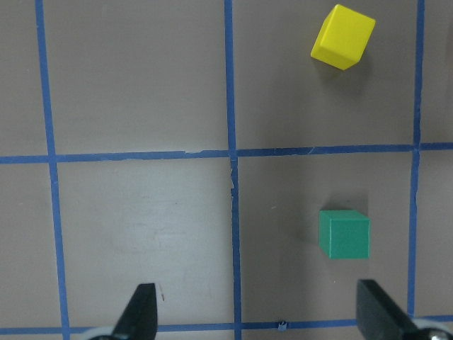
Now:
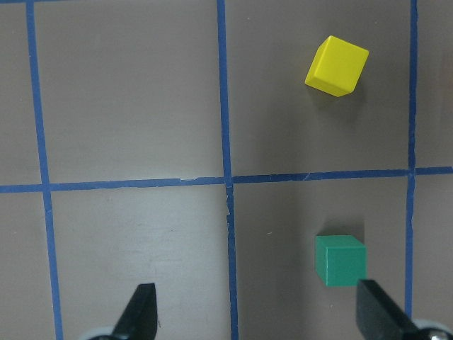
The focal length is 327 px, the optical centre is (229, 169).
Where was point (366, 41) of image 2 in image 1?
[373, 11]
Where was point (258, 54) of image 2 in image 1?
[264, 27]
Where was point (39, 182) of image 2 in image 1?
[46, 153]
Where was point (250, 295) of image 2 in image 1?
[253, 269]
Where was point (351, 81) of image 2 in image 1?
[357, 50]
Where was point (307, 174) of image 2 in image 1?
[312, 148]
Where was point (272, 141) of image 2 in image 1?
[277, 114]
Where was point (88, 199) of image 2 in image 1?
[94, 171]
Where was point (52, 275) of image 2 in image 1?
[57, 246]
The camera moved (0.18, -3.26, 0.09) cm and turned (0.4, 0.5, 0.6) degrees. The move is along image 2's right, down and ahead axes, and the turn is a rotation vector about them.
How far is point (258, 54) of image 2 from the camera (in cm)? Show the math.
Match in image 1: (264, 27)
Lens distortion: small
Corrected for the turn = (264, 27) rotated by (-0.4, -0.5, -0.6) degrees = (260, 29)
Disparity in y = 29 - 54 = -25 px
Pixels from centre = 29 - 169 = -140 px
Depth = (focal length * move down - pixels from centre * move ahead) / disparity = (327 * (-3.26) - (-140) * 0.09) / (-25) = (-1066.02 - (-12.6)) / (-25) = -1053.42 / (-25) = 42.1 cm
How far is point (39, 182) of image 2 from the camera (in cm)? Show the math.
Match in image 1: (46, 153)
Lens distortion: small
Corrected for the turn = (46, 153) rotated by (-0.4, -0.5, -0.6) degrees = (42, 157)
Disparity in y = 157 - 182 = -25 px
Pixels from centre = 157 - 169 = -12 px
Depth = (focal length * move down - pixels from centre * move ahead) / disparity = (327 * (-3.26) - (-12) * 0.09) / (-25) = (-1066.02 - (-1.08)) / (-25) = -1064.94 / (-25) = 42.6 cm
